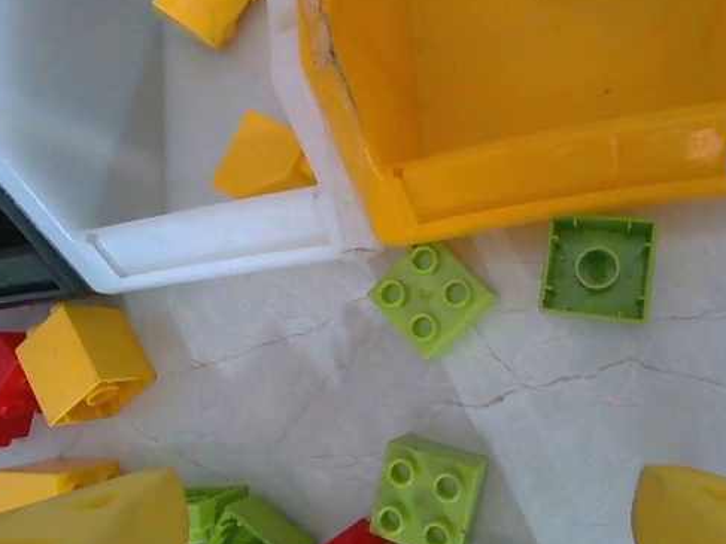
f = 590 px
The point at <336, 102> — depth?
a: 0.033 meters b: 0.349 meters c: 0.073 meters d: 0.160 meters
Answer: d: 0.160 meters
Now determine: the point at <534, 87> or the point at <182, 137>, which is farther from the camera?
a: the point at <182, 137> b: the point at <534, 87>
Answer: a: the point at <182, 137>
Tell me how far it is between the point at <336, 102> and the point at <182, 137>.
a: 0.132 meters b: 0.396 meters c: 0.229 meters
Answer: a: 0.132 meters
